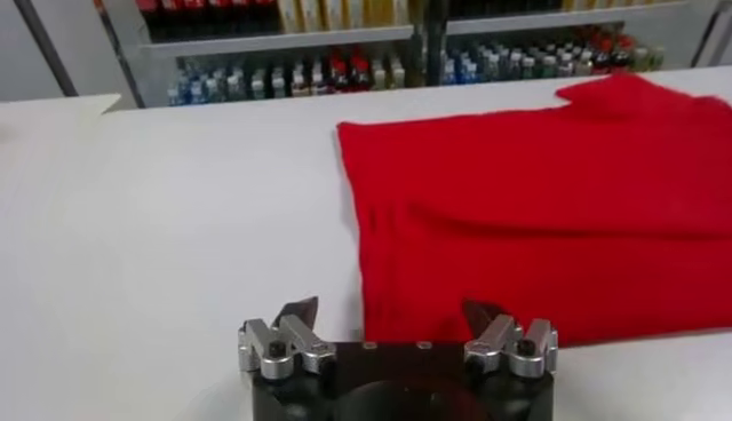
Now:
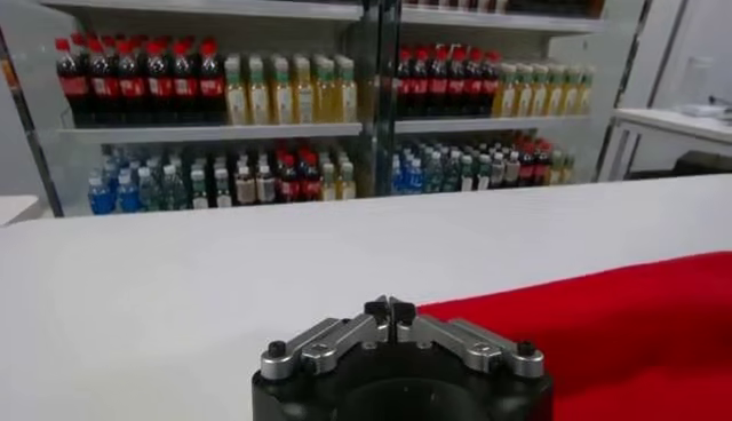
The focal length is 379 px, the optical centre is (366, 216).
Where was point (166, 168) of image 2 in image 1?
[230, 79]
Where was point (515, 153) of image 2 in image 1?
[587, 53]
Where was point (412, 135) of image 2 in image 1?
[469, 37]
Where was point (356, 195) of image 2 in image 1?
hidden
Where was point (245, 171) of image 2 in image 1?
[300, 79]
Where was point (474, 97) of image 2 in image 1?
out of view
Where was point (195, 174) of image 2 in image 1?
[255, 84]
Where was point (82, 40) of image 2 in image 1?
out of view
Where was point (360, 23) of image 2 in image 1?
out of view
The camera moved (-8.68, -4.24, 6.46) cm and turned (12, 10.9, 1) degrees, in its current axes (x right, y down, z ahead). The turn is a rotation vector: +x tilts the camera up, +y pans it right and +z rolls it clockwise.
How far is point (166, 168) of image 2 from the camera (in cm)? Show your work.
Same point in image 1: (230, 79)
Lens distortion: small
With the camera's turn undone = (230, 79) rotated by (-12, -10.9, -1) degrees = (150, 159)
Disparity in x = 150 − 166 = -16 px
Pixels from centre = 150 − 366 = -216 px
Depth = (focal length × move right − pixels from centre × move ahead) ÷ disparity = (379 × (-8.68) − (-216) × 6.46) ÷ (-16) = (-3289.72 − (-1395.36)) ÷ (-16) = -1894.36 ÷ (-16) = 118.4 cm
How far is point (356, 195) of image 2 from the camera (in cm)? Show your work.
Same point in image 1: hidden, so can't triangulate
Depth ≈ 141.4 cm
